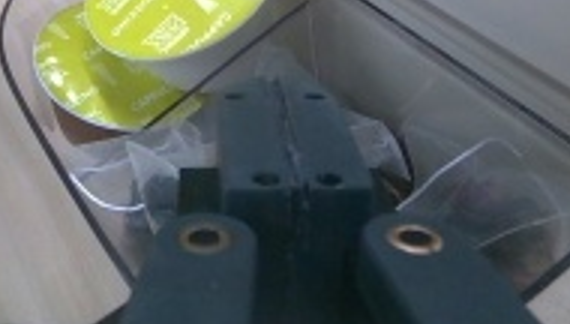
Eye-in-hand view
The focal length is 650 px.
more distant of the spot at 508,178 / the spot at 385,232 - The spot at 508,178
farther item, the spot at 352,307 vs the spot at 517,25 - The spot at 517,25
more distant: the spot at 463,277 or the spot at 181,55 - The spot at 181,55
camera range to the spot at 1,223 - 0.27m
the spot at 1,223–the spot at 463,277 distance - 0.24m
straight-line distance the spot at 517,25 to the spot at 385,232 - 0.06m
